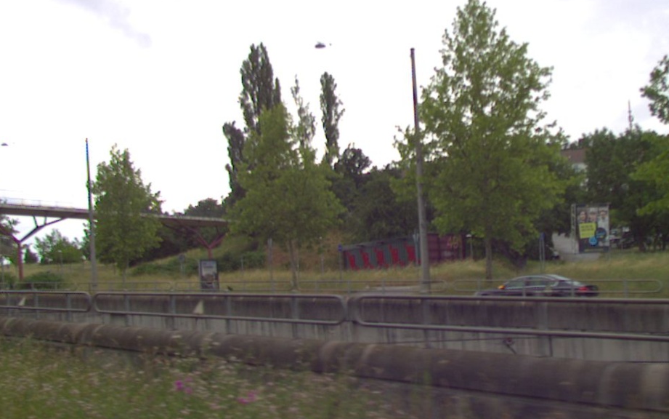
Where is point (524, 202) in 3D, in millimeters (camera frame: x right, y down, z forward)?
(9135, -314, 34534)

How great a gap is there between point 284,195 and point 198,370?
38.4 m

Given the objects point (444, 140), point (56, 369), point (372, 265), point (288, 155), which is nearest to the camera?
point (56, 369)

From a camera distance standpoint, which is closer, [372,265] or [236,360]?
[236,360]

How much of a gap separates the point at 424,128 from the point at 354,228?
1496 inches

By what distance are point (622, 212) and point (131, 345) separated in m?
58.0

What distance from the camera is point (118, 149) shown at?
59.2 metres

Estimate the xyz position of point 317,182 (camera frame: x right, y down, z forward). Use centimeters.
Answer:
(-96, -151, 4322)

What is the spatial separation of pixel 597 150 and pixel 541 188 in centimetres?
3025

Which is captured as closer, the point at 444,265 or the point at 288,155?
the point at 288,155

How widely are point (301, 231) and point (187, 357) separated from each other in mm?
37357

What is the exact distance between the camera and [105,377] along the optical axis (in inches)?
349

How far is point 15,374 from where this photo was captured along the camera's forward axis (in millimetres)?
8134

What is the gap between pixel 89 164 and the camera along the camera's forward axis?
56.2 m

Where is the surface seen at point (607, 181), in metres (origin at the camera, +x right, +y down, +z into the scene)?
(23.54, -2.34, 61.69)

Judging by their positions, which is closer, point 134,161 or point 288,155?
point 288,155

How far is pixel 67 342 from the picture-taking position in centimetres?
965

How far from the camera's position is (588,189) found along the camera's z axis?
6396cm

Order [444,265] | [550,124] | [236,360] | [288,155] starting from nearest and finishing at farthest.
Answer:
[236,360], [550,124], [288,155], [444,265]

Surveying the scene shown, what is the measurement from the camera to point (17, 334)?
395 inches

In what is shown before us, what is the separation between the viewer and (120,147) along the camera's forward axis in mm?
59527

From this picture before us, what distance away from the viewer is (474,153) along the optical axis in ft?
105

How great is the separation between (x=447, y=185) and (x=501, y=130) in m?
4.32
